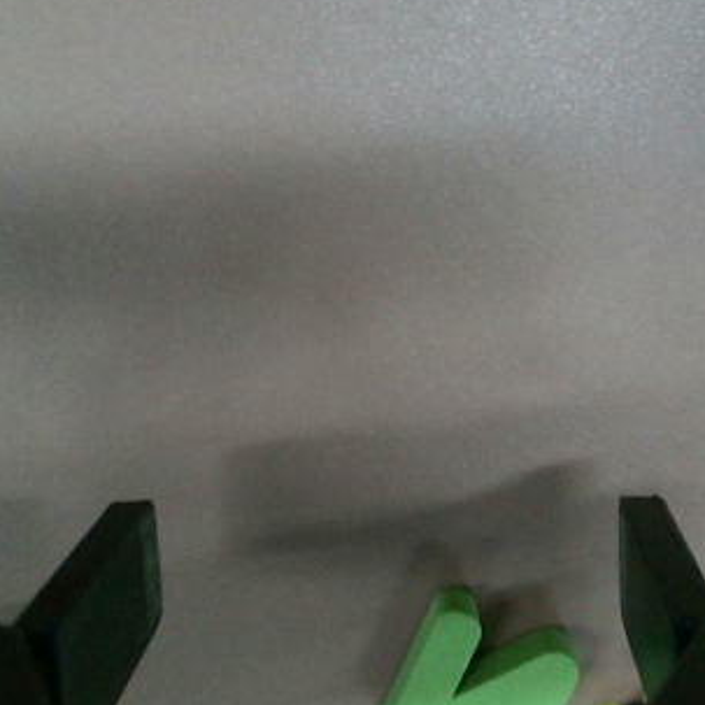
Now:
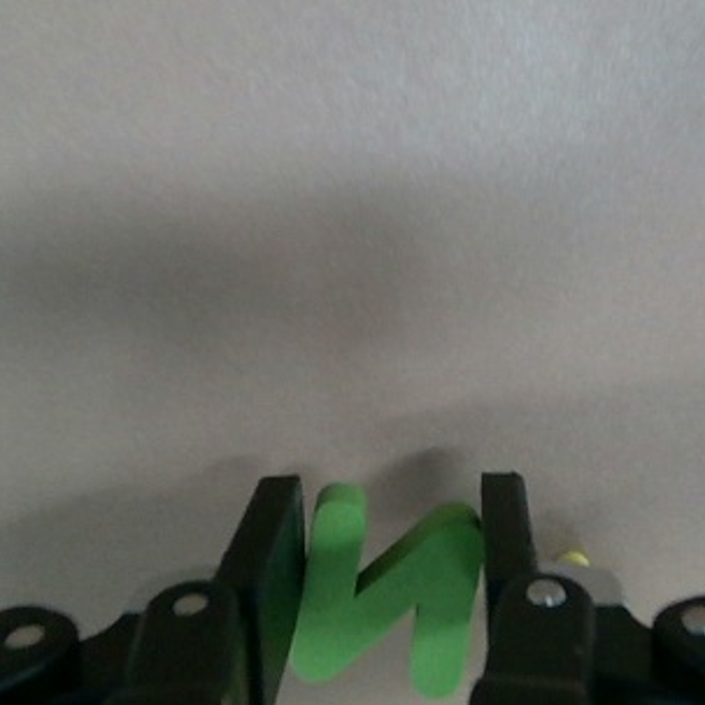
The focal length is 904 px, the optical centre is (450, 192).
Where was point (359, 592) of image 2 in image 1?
moved
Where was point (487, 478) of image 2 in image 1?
on the gripper
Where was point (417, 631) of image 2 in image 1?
moved
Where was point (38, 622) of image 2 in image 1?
on the gripper
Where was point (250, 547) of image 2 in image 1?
on the gripper
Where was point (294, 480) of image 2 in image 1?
on the gripper
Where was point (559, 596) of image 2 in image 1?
on the gripper
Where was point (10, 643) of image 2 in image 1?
on the gripper
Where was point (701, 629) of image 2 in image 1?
on the gripper
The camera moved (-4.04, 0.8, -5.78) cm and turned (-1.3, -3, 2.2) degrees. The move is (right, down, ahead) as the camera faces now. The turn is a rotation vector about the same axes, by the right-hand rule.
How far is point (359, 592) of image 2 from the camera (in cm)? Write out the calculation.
Match in image 1: it moved, so can't triangulate
Depth by eye ≈ 15.1 cm
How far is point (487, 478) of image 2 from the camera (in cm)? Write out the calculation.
Match in image 1: it moves with the camera, so can't triangulate
Depth by eye ≈ 15.4 cm
